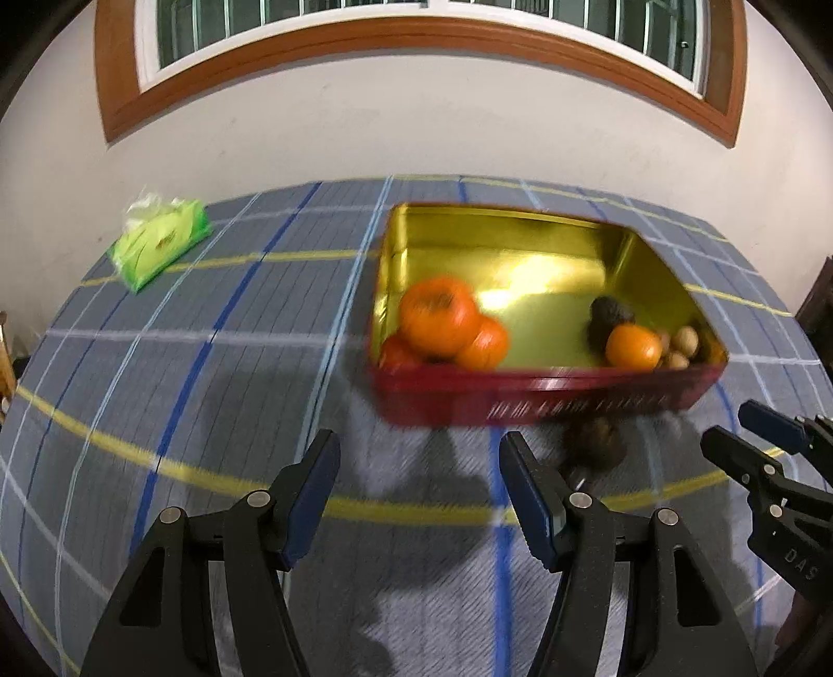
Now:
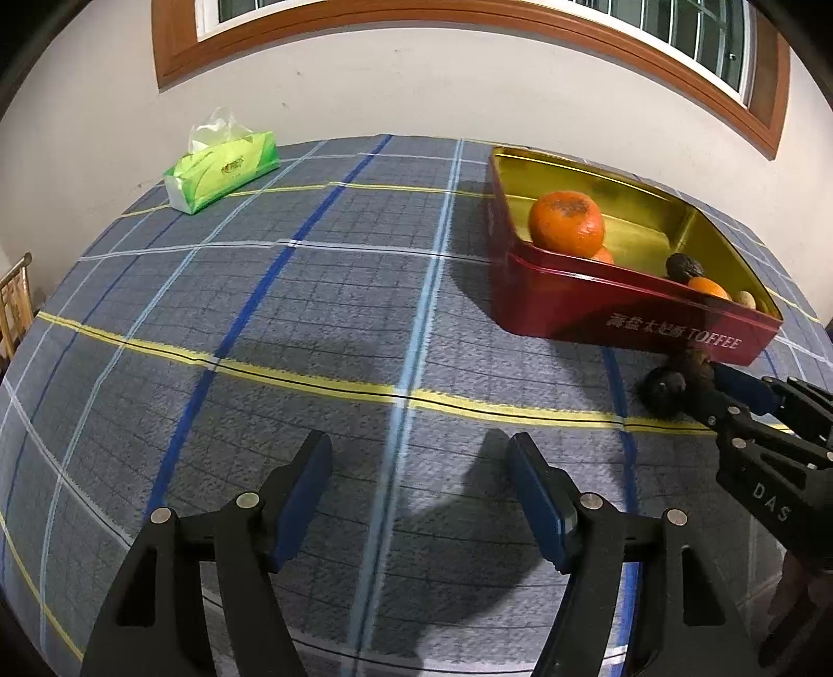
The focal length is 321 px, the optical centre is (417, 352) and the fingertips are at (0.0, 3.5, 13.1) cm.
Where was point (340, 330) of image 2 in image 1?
[245, 432]
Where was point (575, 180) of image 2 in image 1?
[496, 221]
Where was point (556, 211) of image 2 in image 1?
[418, 309]
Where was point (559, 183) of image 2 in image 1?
[477, 228]
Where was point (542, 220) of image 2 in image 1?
[405, 320]
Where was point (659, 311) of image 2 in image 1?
[552, 394]
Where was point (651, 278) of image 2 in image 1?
[534, 371]
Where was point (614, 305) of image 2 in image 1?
[491, 401]
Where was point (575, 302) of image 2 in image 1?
[446, 404]
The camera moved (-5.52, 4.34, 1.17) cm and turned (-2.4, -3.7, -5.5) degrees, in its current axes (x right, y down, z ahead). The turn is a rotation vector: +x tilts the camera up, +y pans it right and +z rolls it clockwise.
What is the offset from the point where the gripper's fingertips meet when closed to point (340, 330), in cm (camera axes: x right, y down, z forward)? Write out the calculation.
In image 1: (245, 432)
Lens distortion: too large to triangulate
Depth by eye ≈ 16.2 cm
Right of the camera = (x − centre x) × depth ÷ focal length = (340 − 417) × 16.2 ÷ 321 = -3.9 cm
Down from the camera = (y − centre y) × depth ÷ focal length = (330 − 352) × 16.2 ÷ 321 = -1.1 cm
From the fingertips = (right, down, depth) − fingertips = (-3.9, -1.1, 16.2) − (0.0, 3.5, 13.1) = (-3.9, -4.6, 3.1) cm
Between the fingers? no
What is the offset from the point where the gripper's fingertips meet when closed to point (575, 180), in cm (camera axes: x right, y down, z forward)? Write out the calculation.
In image 1: (496, 221)
Lens distortion: too large to triangulate
Depth by eye ≈ 23.9 cm
Right of the camera ≈ 14.6 cm
Down from the camera ≈ -15.9 cm
From the fingertips = (right, down, depth) − fingertips = (14.6, -15.9, 23.9) − (0.0, 3.5, 13.1) = (14.6, -19.4, 10.8) cm
Between the fingers? no
